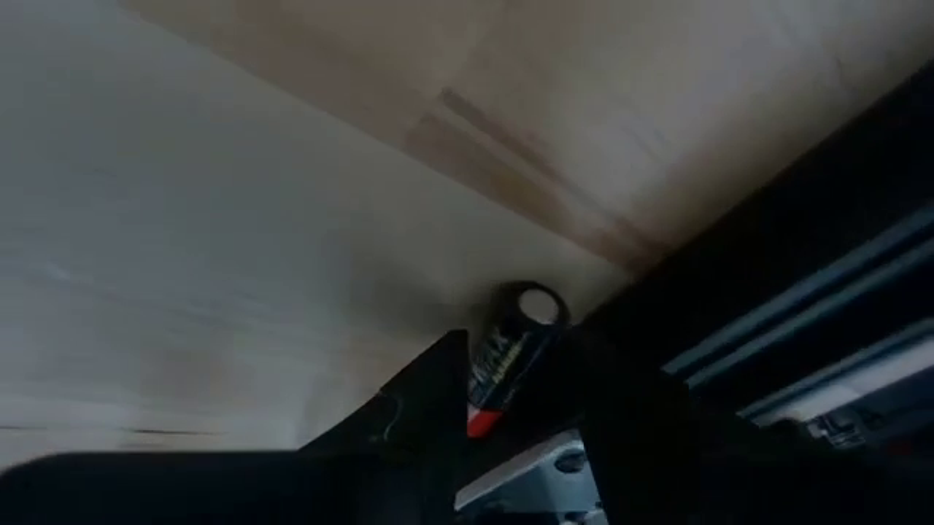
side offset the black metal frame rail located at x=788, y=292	57 mm to the right
